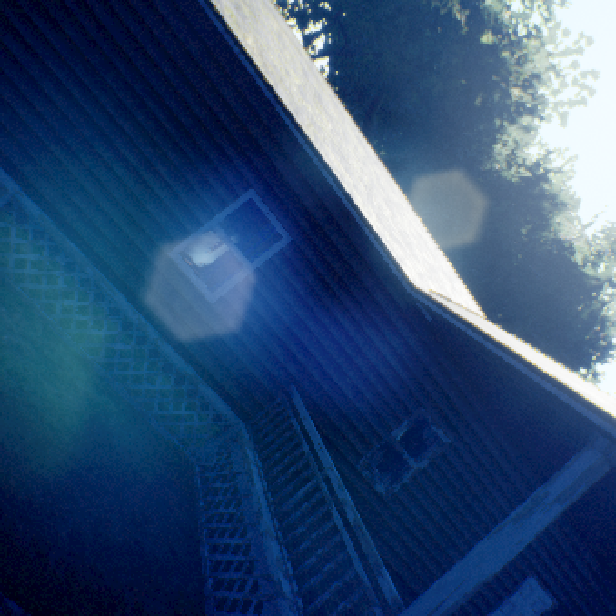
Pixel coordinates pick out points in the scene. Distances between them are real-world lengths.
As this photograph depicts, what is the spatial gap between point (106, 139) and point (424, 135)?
33952mm

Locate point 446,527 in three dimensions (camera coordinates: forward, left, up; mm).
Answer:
(11646, -2711, -4173)

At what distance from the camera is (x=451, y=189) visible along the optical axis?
1651 inches

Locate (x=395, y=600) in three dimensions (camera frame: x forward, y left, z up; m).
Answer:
(5.65, -0.83, -2.65)

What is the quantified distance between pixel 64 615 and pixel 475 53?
38.3 m

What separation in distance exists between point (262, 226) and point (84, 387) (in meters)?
11.1

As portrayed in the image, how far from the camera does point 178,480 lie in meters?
8.85

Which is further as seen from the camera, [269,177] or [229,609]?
[269,177]

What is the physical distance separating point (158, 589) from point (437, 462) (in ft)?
19.7

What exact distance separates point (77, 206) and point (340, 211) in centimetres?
388

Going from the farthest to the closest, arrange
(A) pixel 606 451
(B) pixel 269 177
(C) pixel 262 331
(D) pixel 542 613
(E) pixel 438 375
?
(D) pixel 542 613 → (E) pixel 438 375 → (C) pixel 262 331 → (B) pixel 269 177 → (A) pixel 606 451

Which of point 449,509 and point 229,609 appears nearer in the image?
point 229,609

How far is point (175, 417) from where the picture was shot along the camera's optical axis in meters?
10.9

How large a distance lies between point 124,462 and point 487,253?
3575 centimetres

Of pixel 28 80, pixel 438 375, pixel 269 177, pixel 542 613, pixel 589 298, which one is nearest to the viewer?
pixel 28 80

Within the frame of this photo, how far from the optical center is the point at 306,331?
967 cm

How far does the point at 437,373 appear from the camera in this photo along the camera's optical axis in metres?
10.5

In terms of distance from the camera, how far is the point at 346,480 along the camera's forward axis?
10752mm

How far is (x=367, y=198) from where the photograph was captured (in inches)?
355

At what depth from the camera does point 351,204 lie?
7.87 meters

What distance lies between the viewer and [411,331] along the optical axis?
10154 mm

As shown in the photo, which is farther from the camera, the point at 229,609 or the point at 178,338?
the point at 178,338

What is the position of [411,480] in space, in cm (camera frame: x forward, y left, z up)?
(1110, -196, -313)
